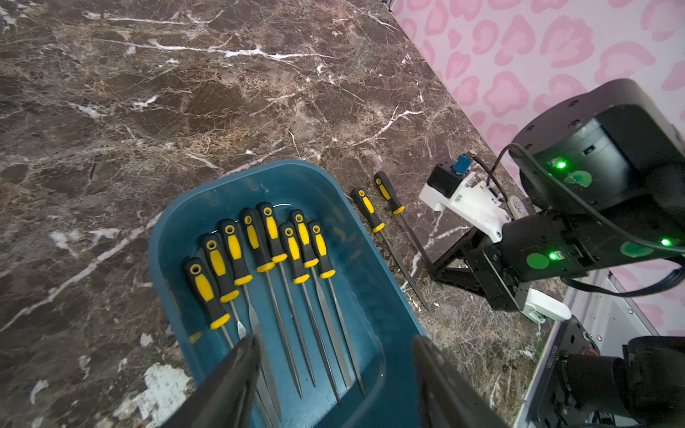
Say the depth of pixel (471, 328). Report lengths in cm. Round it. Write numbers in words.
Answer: thirty-two centimetres
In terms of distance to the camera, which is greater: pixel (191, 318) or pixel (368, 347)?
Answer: pixel (368, 347)
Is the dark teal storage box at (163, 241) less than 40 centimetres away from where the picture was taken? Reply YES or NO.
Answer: YES
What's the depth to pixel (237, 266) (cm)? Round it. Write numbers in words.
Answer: twenty-three centimetres
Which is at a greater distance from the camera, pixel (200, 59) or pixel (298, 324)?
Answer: pixel (200, 59)
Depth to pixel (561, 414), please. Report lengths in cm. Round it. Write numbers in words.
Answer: thirty-one centimetres
